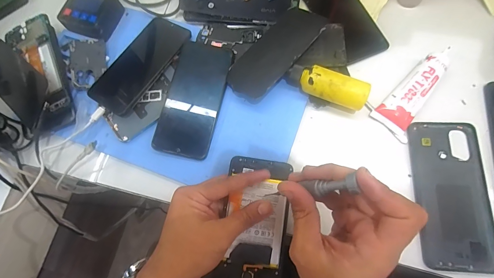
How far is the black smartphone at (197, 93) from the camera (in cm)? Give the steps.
Edge pixels: (207, 45), (177, 155)
True span across the view ≈ 15.3 cm
Span in pixels = √((207 - 177)² + (155 - 45)²) = 114 px
Focal length ≈ 280 px
Distance from the camera = focal length · true span / span in pixels = 280 · 15.3 / 114 = 37.6 cm
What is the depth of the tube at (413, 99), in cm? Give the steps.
Edge pixels: (450, 47), (384, 126)
True span across the view ≈ 13.1 cm
Span in pixels = √((450 - 384)² + (126 - 47)²) = 103 px
Distance from the camera = focal length · true span / span in pixels = 280 · 13.1 / 103 = 35.6 cm
